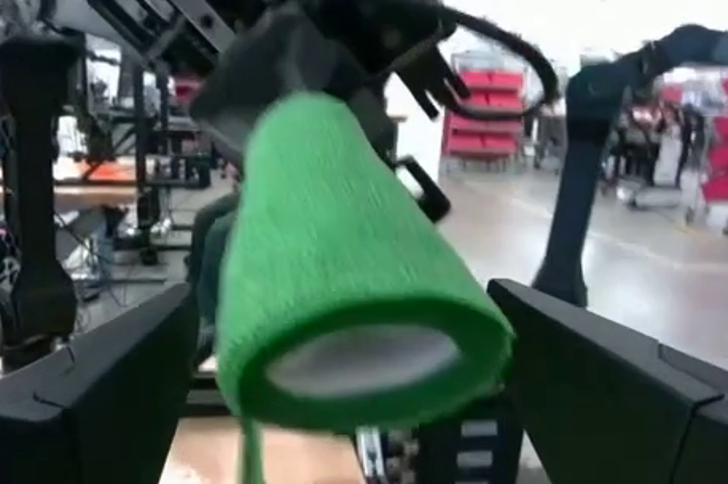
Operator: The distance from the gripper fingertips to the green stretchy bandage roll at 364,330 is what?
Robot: 36 millimeters
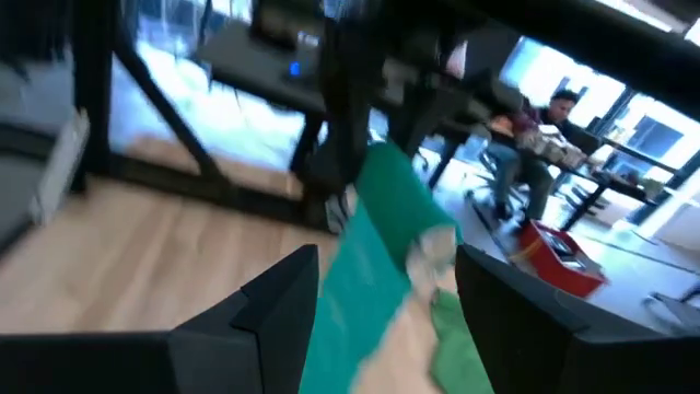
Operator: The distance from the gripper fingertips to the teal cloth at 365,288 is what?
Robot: 71 millimeters
